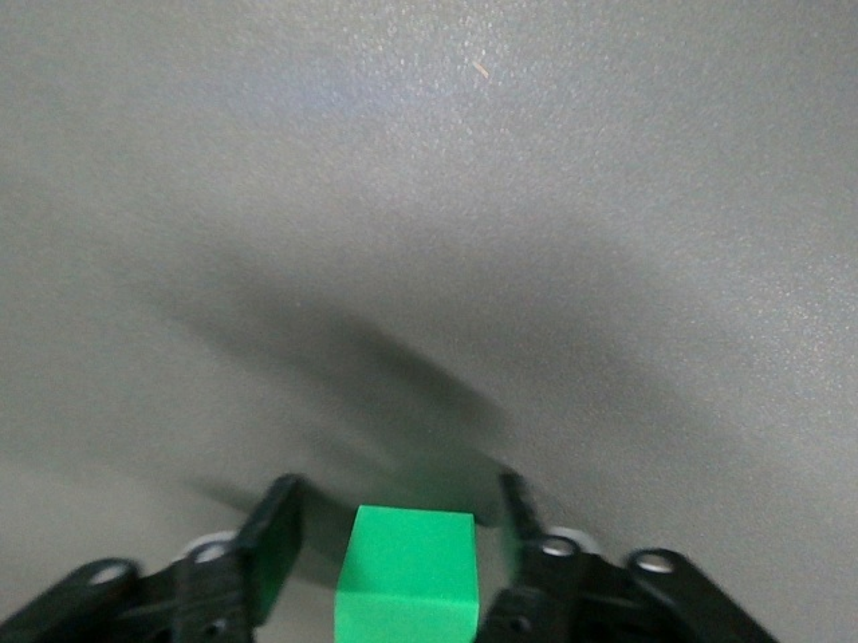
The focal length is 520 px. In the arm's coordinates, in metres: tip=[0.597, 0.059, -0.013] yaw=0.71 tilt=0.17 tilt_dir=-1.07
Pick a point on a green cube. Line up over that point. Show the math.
Green cube: at (406, 588)
Spot straight below the gripper: (400, 523)
Gap right in the picture ≈ 0.006 m
Gap up in the picture ≈ 0.010 m (measured parallel to the ground, though from here the point appears below the landing spot)
Picture right, in the arm's axes = (cos(yaw), sin(yaw)) = (cos(0.71), sin(0.71)) = (0.758, 0.652)
Picture up, in the arm's axes = (-sin(yaw), cos(yaw)) = (-0.652, 0.758)
Move = gap right × picture right + gap up × picture up = 0.006 × (0.758, 0.652) + 0.010 × (-0.652, 0.758) = (-0.002, 0.011) m
Goal = tip + move = (0.597, 0.059) + (-0.002, 0.011) = (0.595, 0.070) m
Distance to move = √((-0.002)² + 0.011²) = 0.011 m
Lined up before the move (within 0.02 m)? 0.011 < 0.02, so yes
